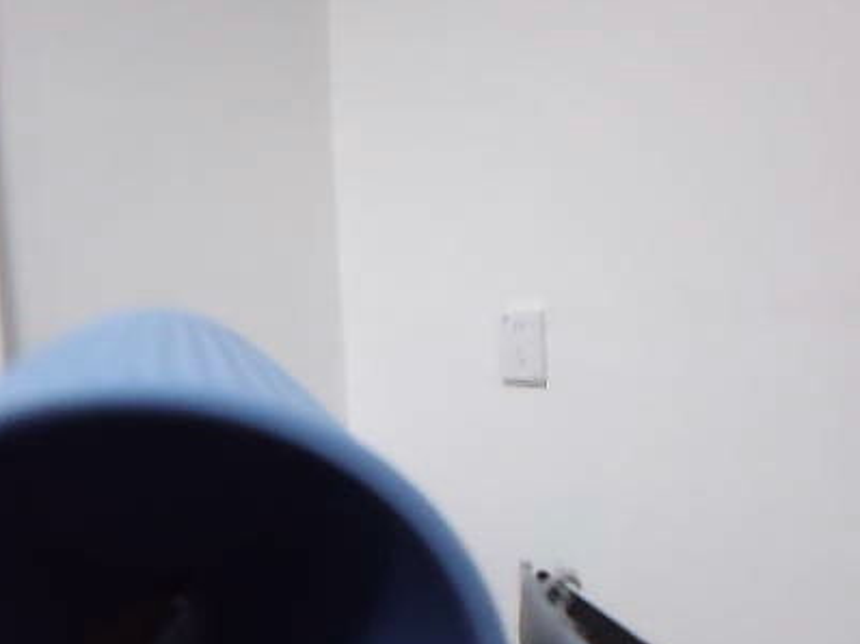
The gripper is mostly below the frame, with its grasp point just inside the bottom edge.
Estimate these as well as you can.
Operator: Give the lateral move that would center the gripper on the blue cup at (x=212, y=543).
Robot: 30 millimetres to the left
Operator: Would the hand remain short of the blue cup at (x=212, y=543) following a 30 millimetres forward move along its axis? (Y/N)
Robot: Y
